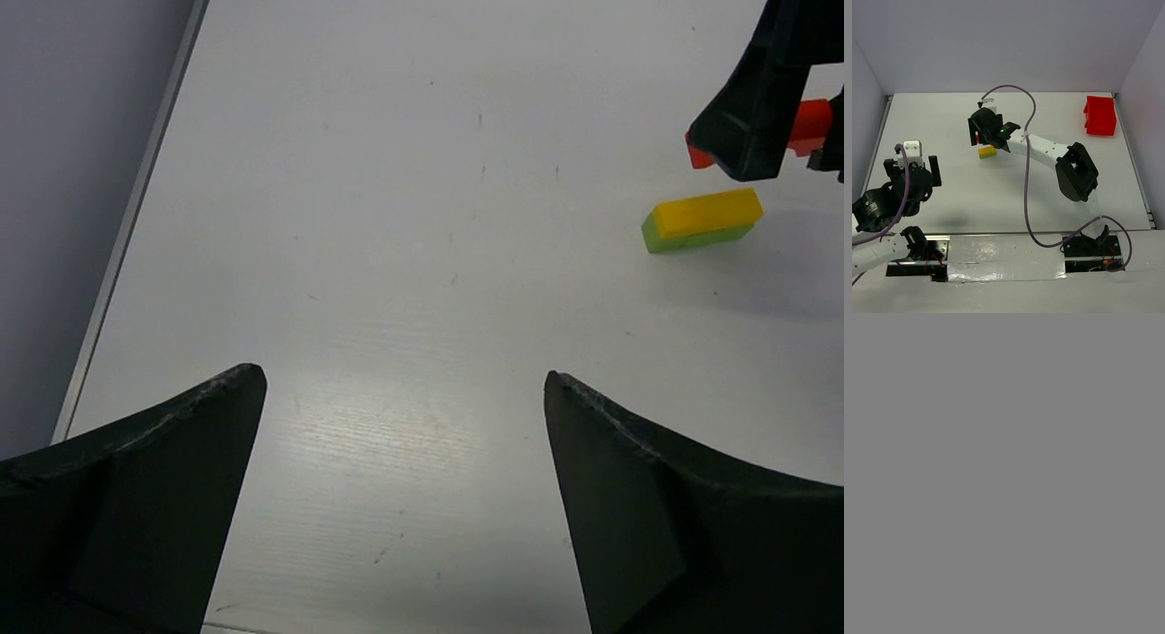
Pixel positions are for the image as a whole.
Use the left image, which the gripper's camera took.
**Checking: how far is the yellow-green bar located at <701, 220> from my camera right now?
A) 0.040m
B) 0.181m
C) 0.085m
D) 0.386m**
D)

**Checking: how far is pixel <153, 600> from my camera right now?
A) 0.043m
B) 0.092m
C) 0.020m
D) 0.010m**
B)

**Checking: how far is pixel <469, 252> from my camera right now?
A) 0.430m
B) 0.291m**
A)

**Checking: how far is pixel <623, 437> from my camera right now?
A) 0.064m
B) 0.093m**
B)

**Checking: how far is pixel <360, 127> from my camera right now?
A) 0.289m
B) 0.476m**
B)

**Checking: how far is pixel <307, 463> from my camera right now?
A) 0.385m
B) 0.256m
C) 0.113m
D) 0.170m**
A)

